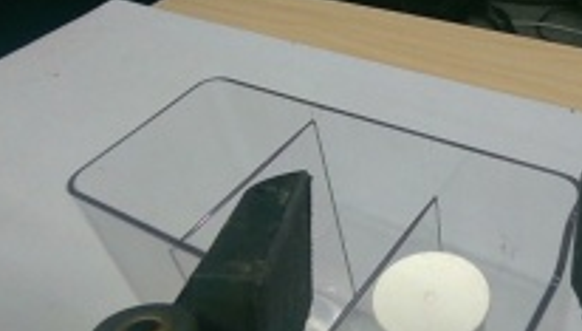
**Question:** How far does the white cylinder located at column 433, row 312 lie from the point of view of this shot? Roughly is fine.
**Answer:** 13 cm.

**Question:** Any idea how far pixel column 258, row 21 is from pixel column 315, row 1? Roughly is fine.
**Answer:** 5 cm.

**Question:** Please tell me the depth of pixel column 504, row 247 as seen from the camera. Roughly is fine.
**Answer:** 17 cm.

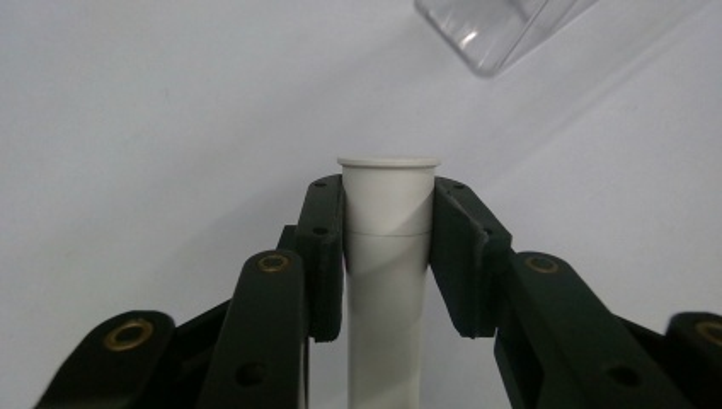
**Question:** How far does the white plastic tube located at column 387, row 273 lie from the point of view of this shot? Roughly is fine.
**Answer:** 9 cm.

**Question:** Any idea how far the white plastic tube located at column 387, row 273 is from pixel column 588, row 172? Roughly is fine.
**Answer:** 13 cm.

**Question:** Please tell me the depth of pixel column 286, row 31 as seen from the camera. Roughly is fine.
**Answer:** 19 cm.

